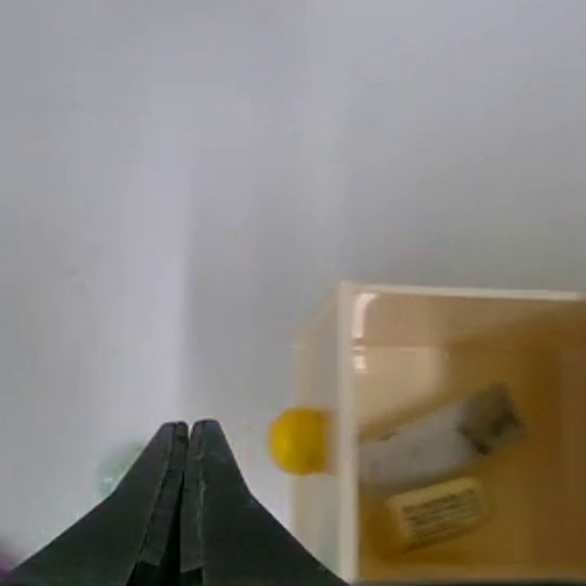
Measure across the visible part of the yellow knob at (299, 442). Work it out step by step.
Actual size ≈ 1.7 cm
Edges: (299, 408), (299, 473)
Size in the image = 473 - 408 = 65 px
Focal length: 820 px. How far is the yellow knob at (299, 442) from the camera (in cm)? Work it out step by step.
Distance = focal length · actual size / size in the image = 820 · 1.7 / 65 = 21.4 cm
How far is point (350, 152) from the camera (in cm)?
37.2
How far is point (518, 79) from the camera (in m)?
0.386
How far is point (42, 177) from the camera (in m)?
0.358
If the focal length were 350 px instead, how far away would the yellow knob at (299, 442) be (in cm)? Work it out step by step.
Distance = focal length · actual size / size in the image = 350 · 1.7 / 65 = 9.2 cm
